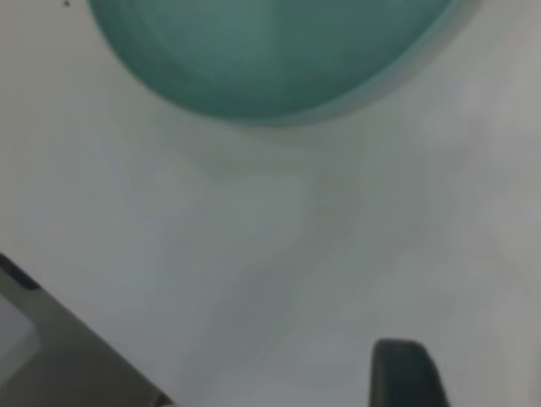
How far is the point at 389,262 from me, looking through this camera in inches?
roughly 12.7 inches
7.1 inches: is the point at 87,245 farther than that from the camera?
yes
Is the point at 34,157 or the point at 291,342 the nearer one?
the point at 291,342
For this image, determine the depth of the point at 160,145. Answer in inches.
roughly 14.7 inches
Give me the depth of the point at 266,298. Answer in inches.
roughly 13.7 inches
